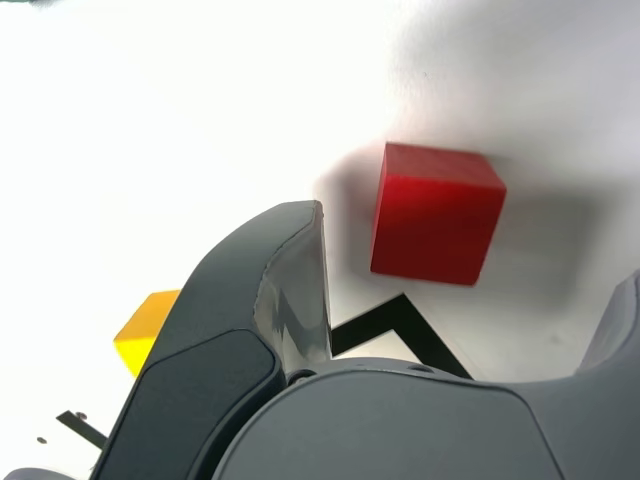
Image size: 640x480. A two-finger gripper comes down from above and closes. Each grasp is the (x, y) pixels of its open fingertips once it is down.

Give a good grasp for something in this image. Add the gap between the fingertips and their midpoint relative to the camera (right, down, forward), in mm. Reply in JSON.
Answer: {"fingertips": [[345, 201], [505, 214]], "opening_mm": 66, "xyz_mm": [45, -14, 164]}

